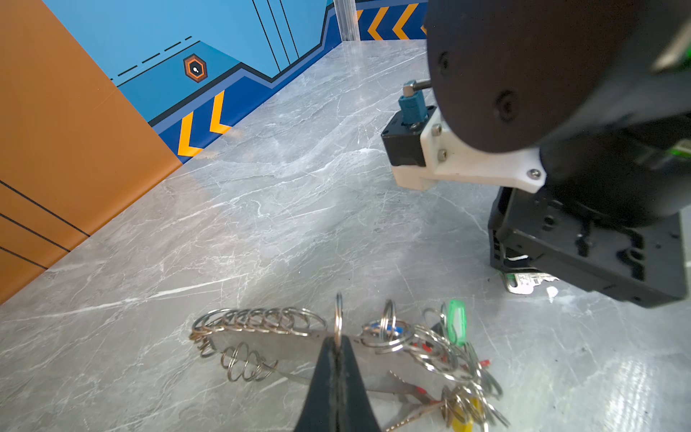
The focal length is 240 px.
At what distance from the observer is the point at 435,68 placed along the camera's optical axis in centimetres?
7.8

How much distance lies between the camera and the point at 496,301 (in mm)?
201

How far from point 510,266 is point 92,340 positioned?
17.30 inches

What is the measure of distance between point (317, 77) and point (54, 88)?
453 millimetres

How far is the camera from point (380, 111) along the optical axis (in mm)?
421

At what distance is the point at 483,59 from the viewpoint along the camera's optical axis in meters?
0.061

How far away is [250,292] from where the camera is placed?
0.266 metres

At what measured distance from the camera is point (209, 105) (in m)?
0.530

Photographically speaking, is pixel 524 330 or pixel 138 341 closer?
pixel 524 330

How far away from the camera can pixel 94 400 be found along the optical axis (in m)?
0.236

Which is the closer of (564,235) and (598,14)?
(598,14)

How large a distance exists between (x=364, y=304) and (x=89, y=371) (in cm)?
29.9

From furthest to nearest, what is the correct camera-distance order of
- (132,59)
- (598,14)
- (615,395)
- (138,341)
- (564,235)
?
(132,59) → (138,341) → (615,395) → (564,235) → (598,14)

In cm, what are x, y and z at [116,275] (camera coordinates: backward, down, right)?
(-33.7, 8.4, -30.7)

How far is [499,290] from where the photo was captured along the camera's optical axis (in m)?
0.205

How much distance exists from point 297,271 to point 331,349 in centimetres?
18.9

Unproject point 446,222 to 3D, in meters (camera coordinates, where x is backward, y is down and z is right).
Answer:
(-0.257, 0.011, 0.116)

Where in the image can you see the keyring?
[261,323]
